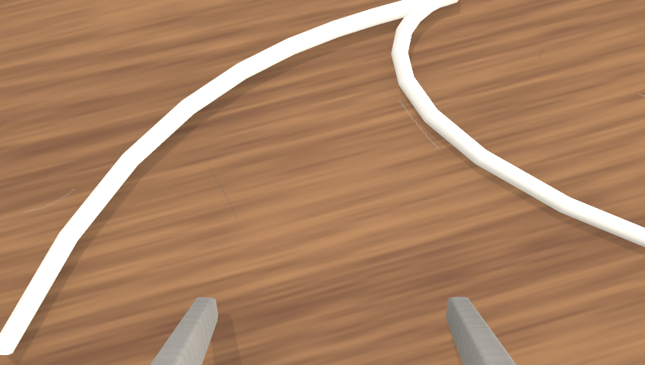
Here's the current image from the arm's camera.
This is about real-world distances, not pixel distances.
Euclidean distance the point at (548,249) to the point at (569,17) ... 4.0 inches
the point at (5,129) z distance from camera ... 5.7 inches
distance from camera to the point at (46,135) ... 5.7 inches
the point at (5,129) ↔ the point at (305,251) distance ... 5.2 inches
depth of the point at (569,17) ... 6.0 inches
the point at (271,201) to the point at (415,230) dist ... 2.3 inches
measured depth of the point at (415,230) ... 5.4 inches
